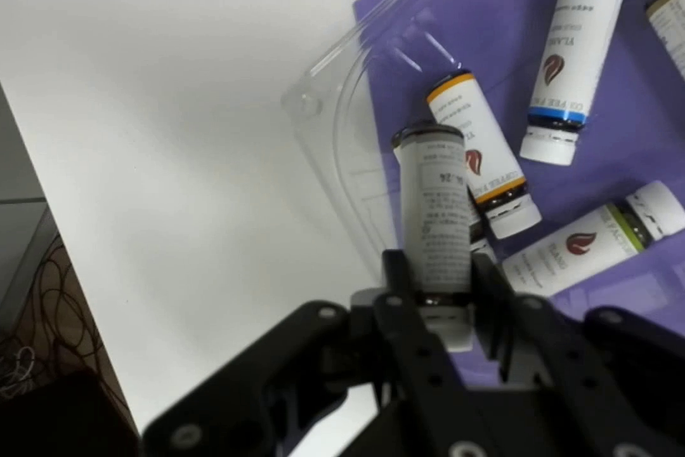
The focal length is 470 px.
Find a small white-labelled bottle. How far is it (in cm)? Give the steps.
Location: (614, 232)
Edge pixels: (582, 217), (607, 268)
Size in the image = √((607 − 582)² + (268 − 217)²) = 57 px
Physical size ≈ 2.4 cm
Depth = focal length × physical size / size in the image = 470 × 2.4 / 57 = 19.8 cm
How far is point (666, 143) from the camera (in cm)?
19.5
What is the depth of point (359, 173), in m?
0.263
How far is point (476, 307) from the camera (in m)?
0.153
